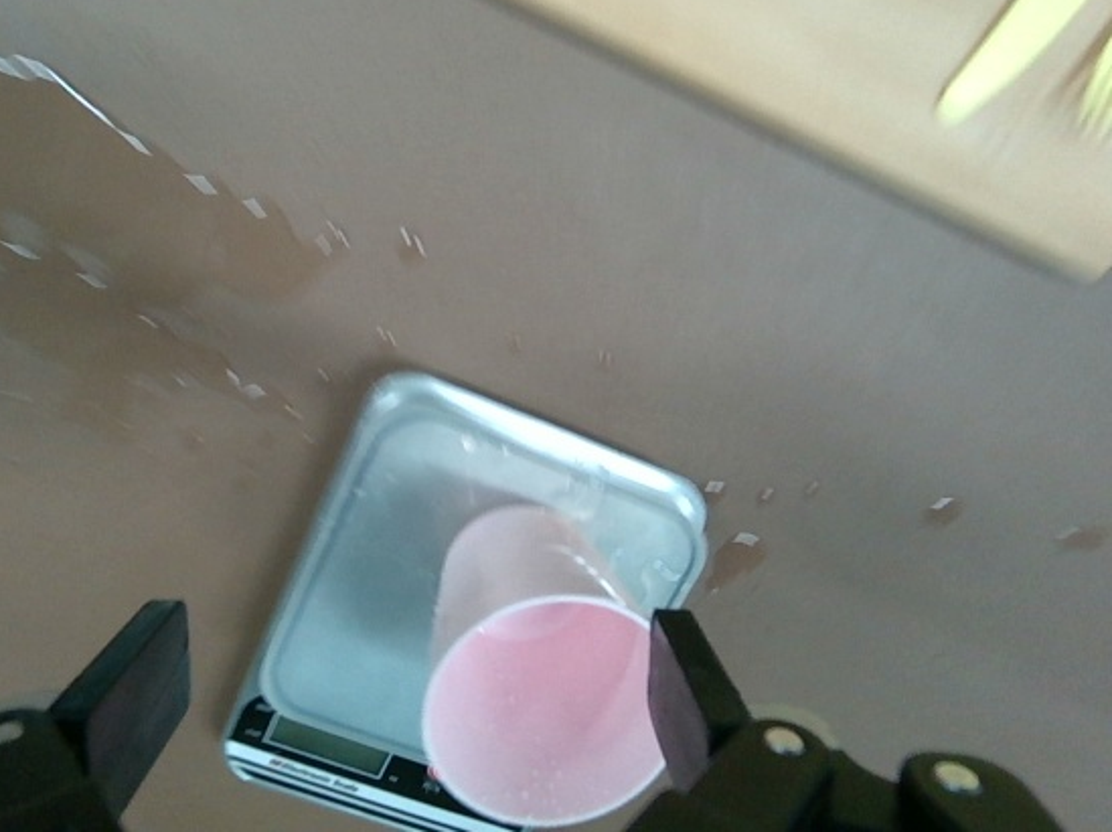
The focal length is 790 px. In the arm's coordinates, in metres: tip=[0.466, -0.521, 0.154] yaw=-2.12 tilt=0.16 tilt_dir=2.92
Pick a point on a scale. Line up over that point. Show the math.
Scale: at (438, 452)
Where the gripper would land: (422, 448)
Error right in the image ≈ 0.005 m
Error up in the image ≈ -0.003 m
Image right, in the arm's axes = (cos(yaw), sin(yaw)) = (cos(-2.12), sin(-2.12)) = (-0.522, -0.853)
Image up, in the arm's axes = (-sin(yaw), cos(yaw)) = (0.853, -0.522)
Move = error right × image right + error up × image up = 0.005 × (-0.522, -0.853) + (-0.003) × (0.853, -0.522) = (-0.005, -0.003) m
Goal = tip + move = (0.466, -0.521) + (-0.005, -0.003) = (0.461, -0.524) m
Distance to move = √((-0.005)² + (-0.003)²) = 0.006 m
Lined up already (within 0.02 m)? 0.006 < 0.02, so yes
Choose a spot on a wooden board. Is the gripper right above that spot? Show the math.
Wooden board: at (825, 17)
Where the gripper would land: (422, 448)
Error right in the image ≈ 0.149 m
Error up in the image ≈ 0.147 m
Image right, in the arm's axes = (cos(yaw), sin(yaw)) = (cos(-2.12), sin(-2.12)) = (-0.522, -0.853)
Image up, in the arm's axes = (-sin(yaw), cos(yaw)) = (0.853, -0.522)
Move = error right × image right + error up × image up = 0.149 × (-0.522, -0.853) + 0.147 × (0.853, -0.522) = (0.048, -0.204) m
Goal = tip + move = (0.466, -0.521) + (0.048, -0.204) = (0.514, -0.725) m
Distance to move = √(0.048² + (-0.204)²) = 0.210 m
Lined up (within 0.02 m)? 0.210 ≥ 0.02, so no
